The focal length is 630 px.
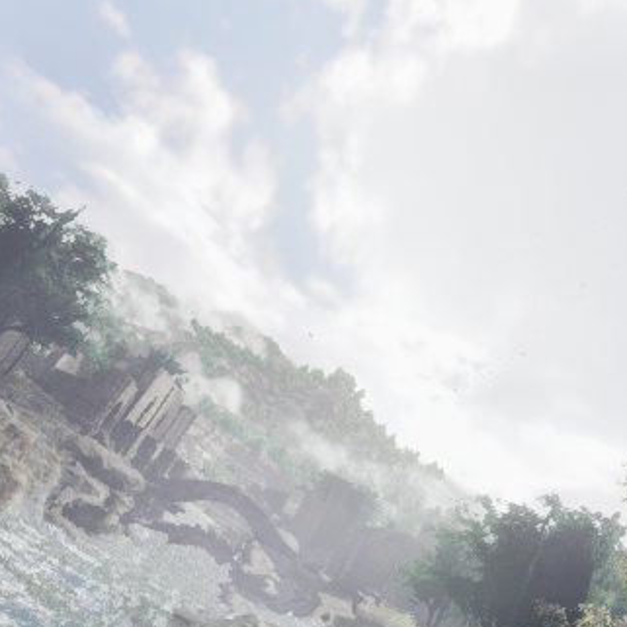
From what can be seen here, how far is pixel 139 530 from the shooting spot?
43.6 metres

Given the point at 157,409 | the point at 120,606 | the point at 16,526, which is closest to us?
the point at 120,606

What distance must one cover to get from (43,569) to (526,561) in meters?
23.8

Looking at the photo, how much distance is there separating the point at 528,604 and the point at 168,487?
38301 millimetres

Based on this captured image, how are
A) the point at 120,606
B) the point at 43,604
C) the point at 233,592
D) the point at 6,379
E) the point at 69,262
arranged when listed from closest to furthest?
the point at 43,604 < the point at 120,606 < the point at 233,592 < the point at 69,262 < the point at 6,379

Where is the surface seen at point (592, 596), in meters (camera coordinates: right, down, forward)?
(14.73, 14.83, 30.98)

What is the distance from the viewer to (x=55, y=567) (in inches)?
1087

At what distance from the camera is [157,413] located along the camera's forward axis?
8231 centimetres

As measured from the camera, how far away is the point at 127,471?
47.8 meters

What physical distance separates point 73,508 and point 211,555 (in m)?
16.1

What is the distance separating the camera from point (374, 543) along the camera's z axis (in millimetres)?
60815

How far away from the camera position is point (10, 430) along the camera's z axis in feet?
111

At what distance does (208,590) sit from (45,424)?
49.2ft

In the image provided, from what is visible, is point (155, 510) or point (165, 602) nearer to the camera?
point (165, 602)

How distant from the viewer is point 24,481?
33.9 meters

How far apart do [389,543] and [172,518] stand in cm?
2018

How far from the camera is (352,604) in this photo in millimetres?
53756

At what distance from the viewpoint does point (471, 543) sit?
35179 mm

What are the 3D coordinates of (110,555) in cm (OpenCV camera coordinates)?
(-1057, 1323, 3709)

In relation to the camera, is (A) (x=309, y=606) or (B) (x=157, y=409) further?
(B) (x=157, y=409)

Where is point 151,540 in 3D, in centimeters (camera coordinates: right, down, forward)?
(-986, 1460, 4326)

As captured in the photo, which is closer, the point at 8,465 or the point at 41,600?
the point at 41,600

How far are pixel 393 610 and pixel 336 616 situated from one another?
732 inches
